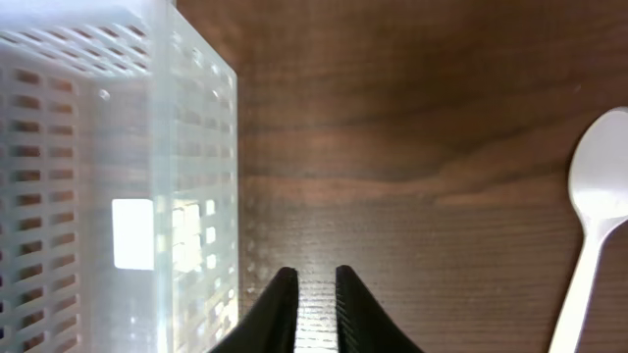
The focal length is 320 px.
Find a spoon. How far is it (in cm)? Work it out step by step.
Pixel: (599, 173)
Opposite edges: (584, 319), (608, 112)
Span in the image = √((608 - 584)² + (319 - 112)²) = 208 px
Physical span ≈ 11.2 cm
Distance from the camera = focal length × physical span / span in the image = 320 × 11.2 / 208 = 17.2 cm
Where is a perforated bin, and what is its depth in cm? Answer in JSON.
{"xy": [119, 175], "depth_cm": 20.5}
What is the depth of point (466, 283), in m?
0.180
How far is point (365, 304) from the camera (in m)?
0.068
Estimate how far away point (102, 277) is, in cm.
21.0
